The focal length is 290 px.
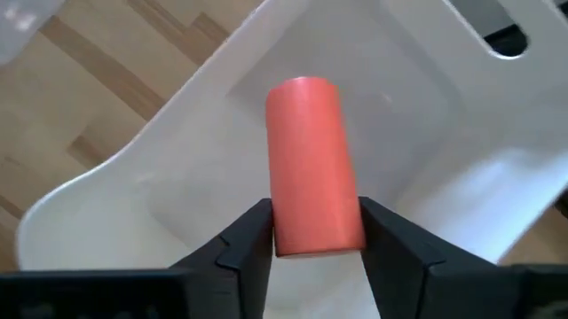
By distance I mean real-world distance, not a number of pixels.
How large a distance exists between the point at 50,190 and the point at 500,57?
250mm

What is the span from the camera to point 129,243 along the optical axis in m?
0.150

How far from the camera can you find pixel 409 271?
6.7 cm

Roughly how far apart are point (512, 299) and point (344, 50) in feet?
0.529

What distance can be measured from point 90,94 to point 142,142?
0.079m

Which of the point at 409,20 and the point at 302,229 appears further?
the point at 409,20

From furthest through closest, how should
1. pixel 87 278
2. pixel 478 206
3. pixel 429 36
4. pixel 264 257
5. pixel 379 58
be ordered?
pixel 379 58, pixel 429 36, pixel 478 206, pixel 264 257, pixel 87 278

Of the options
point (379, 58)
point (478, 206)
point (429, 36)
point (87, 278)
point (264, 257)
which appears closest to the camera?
point (87, 278)

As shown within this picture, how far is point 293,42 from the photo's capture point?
173 mm

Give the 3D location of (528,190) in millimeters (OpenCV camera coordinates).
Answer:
(100, 13, 119)

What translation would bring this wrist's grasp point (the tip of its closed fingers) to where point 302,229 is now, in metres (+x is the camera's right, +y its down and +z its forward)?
(-0.006, 0.002, -0.022)

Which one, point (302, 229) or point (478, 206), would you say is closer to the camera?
point (302, 229)

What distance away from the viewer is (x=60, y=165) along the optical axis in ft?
0.540

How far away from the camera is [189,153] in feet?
0.559

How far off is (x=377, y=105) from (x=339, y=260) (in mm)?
102

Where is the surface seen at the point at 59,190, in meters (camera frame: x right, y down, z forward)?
(-0.076, 0.010, 0.095)

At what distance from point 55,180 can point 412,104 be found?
219 millimetres

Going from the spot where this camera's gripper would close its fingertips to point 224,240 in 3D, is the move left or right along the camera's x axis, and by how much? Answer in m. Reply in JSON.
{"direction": "left", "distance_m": 0.027}

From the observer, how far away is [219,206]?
0.175 meters

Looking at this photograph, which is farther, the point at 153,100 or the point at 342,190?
the point at 153,100

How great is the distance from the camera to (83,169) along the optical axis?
0.166m

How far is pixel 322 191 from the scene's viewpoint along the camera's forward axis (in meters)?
0.089

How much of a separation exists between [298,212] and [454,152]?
137 millimetres

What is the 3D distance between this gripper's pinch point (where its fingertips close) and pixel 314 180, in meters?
0.022

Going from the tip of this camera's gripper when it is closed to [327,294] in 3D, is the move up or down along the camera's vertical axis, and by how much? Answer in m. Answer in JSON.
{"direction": "down", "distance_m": 0.069}

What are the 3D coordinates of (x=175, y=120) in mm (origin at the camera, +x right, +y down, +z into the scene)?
(-49, -17, 123)

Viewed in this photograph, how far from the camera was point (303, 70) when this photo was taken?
0.573 ft
